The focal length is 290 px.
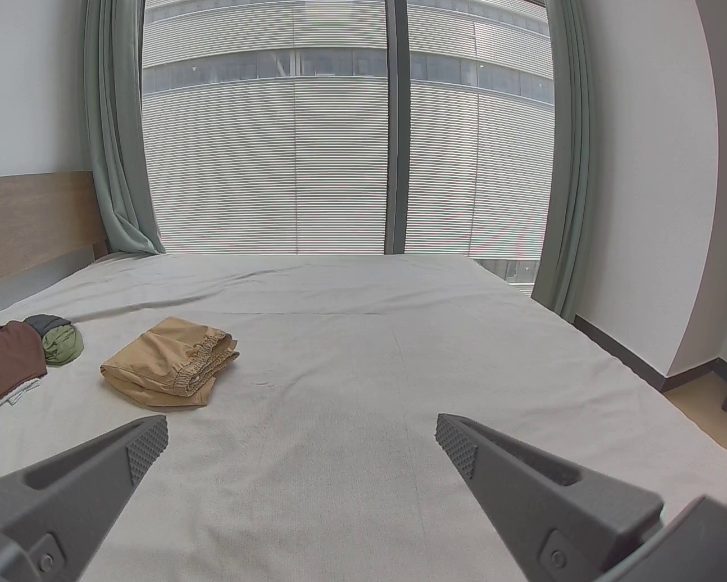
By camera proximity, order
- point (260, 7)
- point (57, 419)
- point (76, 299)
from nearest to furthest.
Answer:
point (57, 419), point (76, 299), point (260, 7)

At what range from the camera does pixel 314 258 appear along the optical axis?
1.351 metres

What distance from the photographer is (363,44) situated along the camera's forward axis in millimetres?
1228

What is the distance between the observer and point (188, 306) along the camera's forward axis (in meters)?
0.768

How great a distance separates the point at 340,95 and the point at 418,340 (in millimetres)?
1274

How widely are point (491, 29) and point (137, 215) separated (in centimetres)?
220.6

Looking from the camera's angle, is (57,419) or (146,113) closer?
(57,419)

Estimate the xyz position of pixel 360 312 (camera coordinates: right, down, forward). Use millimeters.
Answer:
(-6, 61, 834)

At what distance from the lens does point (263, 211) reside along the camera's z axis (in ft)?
4.628

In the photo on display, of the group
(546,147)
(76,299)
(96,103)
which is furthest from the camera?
(546,147)

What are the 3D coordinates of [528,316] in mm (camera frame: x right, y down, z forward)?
(516, 83, 873)

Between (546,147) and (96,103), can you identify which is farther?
(546,147)

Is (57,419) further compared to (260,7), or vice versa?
(260,7)

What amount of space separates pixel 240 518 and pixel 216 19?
1.935 meters

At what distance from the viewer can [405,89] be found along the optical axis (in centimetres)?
125.2

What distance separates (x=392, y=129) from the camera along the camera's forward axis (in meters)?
1.354

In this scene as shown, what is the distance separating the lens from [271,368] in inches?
21.81

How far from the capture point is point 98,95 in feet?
2.842

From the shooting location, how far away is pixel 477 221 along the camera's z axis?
1.570 metres

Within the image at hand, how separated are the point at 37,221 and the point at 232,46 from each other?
1279 mm

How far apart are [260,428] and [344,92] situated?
4.967ft

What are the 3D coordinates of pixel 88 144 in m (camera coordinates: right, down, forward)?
(-1.359, -0.744, 0.942)

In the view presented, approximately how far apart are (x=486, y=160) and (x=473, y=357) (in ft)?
4.074
